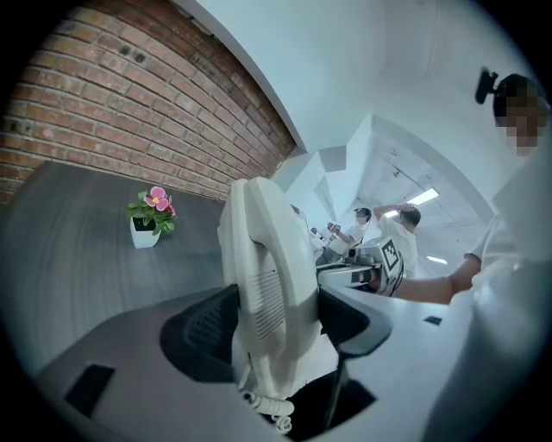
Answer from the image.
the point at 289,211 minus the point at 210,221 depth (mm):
-479
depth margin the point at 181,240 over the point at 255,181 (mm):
280
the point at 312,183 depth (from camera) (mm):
1208
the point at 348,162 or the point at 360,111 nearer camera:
point at 360,111
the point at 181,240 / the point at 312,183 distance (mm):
1152
